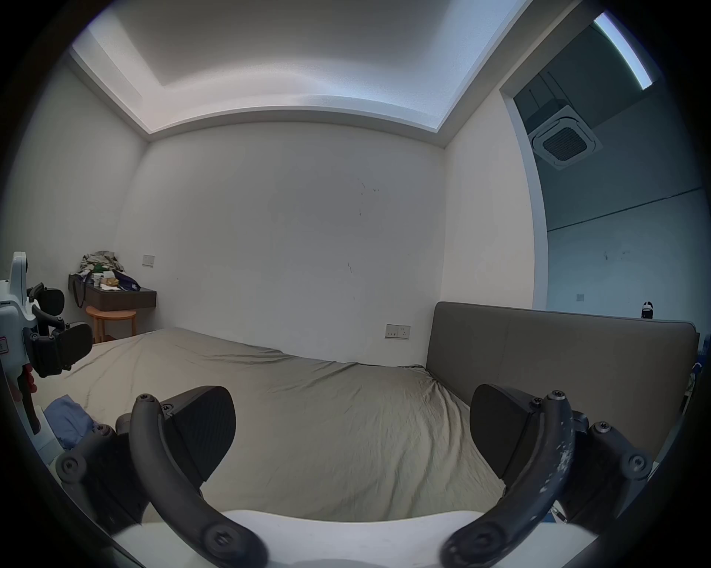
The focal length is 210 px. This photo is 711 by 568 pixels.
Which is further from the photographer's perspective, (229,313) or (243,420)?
(229,313)

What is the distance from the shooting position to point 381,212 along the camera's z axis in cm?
145.4

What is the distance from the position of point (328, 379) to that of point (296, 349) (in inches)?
16.23

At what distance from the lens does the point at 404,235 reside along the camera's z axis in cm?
146.2

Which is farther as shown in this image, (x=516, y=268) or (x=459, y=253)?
(x=459, y=253)

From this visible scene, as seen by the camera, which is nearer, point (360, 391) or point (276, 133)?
point (360, 391)

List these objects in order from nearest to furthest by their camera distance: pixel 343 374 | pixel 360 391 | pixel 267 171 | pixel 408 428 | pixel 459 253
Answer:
pixel 408 428 → pixel 360 391 → pixel 343 374 → pixel 459 253 → pixel 267 171

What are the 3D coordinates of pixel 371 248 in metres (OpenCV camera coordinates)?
(0.112, -0.251, 1.439)

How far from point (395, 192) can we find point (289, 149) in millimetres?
921

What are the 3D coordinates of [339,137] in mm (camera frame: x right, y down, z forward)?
(-132, -1206, 1447)

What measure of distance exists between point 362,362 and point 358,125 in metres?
1.887

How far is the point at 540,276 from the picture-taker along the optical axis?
65.4cm

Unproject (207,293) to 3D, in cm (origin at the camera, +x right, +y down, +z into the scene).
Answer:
(-110.9, 6.4, 131.6)

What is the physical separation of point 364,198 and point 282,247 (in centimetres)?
68.5

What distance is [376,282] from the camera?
1433mm

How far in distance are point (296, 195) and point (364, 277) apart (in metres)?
0.783

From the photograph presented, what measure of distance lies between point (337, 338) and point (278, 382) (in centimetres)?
56.0

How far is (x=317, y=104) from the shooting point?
4.338 feet

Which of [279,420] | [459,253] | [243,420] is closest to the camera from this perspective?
[243,420]

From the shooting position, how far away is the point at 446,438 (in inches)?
23.31

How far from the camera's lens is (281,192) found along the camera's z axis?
4.575 ft

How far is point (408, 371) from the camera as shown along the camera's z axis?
1.338 m

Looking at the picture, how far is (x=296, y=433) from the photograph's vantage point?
564mm
